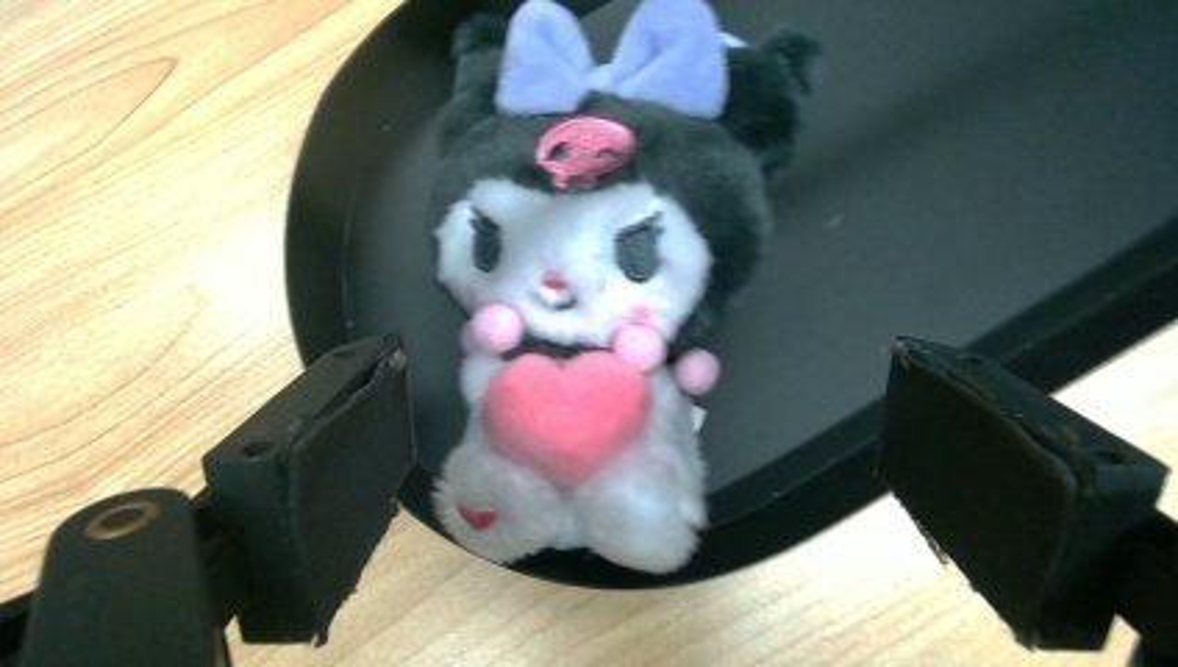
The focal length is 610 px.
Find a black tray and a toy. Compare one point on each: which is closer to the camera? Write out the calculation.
Black tray: at (976, 198), depth ≈ 16.7 cm
Toy: at (612, 159), depth ≈ 11.6 cm
Comparison: 11.6 < 16.7
Closer: toy
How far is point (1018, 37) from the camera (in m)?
0.170
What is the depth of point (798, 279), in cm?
16.7
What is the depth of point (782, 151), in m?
0.137
